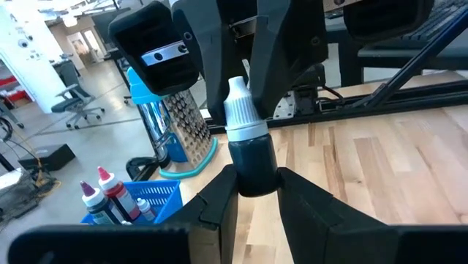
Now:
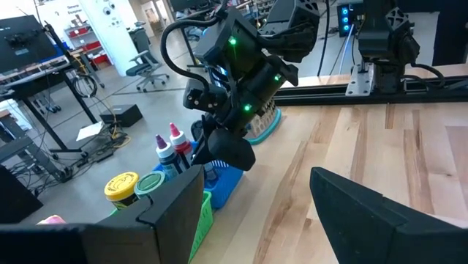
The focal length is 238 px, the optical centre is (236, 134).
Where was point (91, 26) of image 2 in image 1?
[3, 60]
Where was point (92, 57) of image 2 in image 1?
[6, 94]
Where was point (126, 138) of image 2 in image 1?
[55, 184]
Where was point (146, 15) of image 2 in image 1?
[74, 47]
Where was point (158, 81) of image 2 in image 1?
[92, 116]
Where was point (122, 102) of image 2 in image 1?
[48, 142]
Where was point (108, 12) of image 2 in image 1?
[25, 45]
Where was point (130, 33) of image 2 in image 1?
[55, 66]
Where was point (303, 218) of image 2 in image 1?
[244, 245]
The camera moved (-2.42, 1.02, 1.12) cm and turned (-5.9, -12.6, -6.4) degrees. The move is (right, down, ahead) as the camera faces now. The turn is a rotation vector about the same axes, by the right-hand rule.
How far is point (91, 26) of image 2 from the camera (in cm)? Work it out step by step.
Same point in image 1: (3, 60)
Lens distortion: small
Without the rotation = (3, 60) rotated by (5.9, 12.6, 6.4) degrees = (91, 27)
Parallax in y = 27 − 26 = 1 px, too small to triangulate
Depth by eye ≈ 485.1 cm
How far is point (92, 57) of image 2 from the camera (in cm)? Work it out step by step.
Same point in image 1: (6, 94)
Lens distortion: small
Without the rotation = (6, 94) rotated by (5.9, 12.6, 6.4) degrees = (92, 57)
Parallax in x = 92 − 92 = 0 px, too small to triangulate
Depth by eye ≈ 530.0 cm
